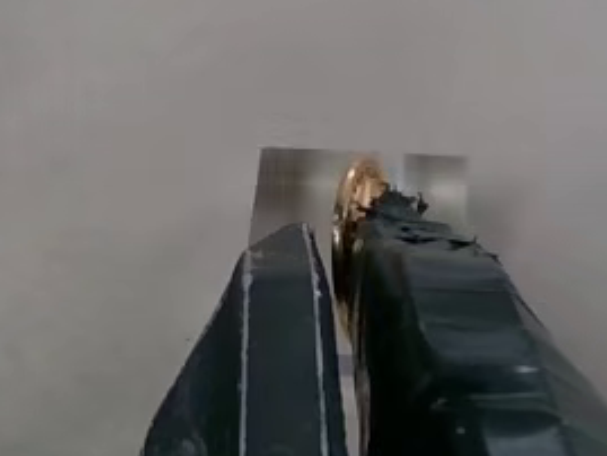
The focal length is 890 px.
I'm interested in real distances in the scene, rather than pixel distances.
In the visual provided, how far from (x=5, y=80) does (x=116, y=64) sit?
18mm

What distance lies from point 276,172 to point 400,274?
0.05 meters

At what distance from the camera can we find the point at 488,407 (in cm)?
6.4

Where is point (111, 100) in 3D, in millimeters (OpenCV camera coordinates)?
(-30, -20, 136)

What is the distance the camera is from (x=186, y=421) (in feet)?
0.22

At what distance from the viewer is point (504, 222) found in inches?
4.78

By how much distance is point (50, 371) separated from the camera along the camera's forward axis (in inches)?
4.65

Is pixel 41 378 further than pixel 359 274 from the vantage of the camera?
Yes

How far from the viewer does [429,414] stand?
0.214ft

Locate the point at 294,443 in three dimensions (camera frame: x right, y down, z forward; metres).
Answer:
(-0.001, 0.015, 0.062)

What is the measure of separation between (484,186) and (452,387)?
0.06 metres

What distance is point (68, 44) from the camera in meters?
0.14

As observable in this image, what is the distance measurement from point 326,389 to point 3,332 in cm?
6.9

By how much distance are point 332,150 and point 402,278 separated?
5.3 cm

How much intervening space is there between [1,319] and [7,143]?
0.03 metres

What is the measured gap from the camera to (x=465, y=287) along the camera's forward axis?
7.5cm

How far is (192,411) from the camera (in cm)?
6.8

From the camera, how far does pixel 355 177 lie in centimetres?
10.1

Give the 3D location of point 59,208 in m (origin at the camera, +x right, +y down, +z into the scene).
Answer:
(-0.036, -0.003, 0.129)
